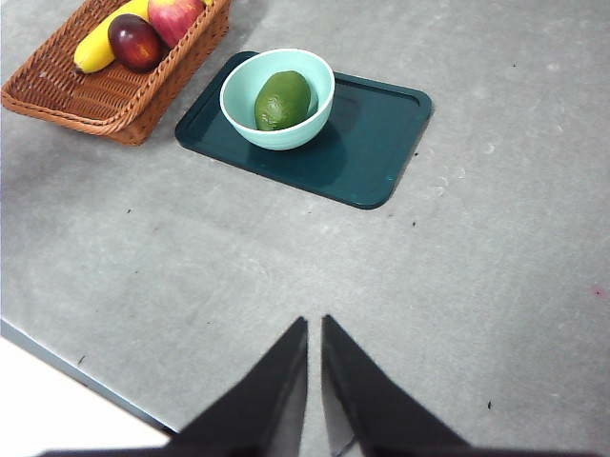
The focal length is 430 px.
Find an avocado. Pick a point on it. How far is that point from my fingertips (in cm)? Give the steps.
Where the fingertips would meet: pixel (316, 330), depth ≈ 12.3 cm
Avocado: pixel (282, 100), depth ≈ 43.8 cm
Ahead = object depth - fingertip depth = 43.8 - 12.3 = 31.5 cm
Right of the fingertips ≈ -3.2 cm
Down from the fingertips ≈ -15.9 cm
Total distance = √(ahead² + right² + down²) = √(31.5² + (-3.2)² + (-15.9)²) = 35.4 cm
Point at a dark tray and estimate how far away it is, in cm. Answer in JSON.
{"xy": [353, 164], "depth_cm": 44.8}
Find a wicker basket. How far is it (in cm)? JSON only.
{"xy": [109, 102], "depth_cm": 53.7}
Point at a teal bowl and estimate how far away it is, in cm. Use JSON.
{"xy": [240, 89], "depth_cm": 46.2}
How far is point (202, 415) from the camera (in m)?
0.074
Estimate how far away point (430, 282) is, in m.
0.378
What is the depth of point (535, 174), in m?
0.418
